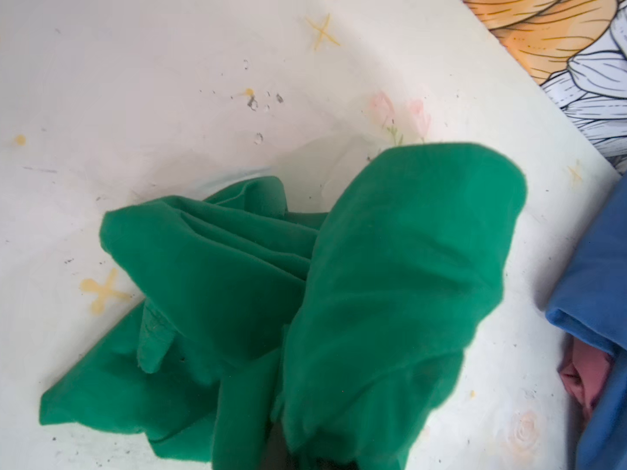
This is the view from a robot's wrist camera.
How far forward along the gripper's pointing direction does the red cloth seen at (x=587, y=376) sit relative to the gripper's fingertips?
It's 0.147 m.
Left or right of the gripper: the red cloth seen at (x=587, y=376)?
Right, I think.
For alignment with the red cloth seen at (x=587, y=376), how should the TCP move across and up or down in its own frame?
Shift 0.286 m to the right and 0.153 m down.
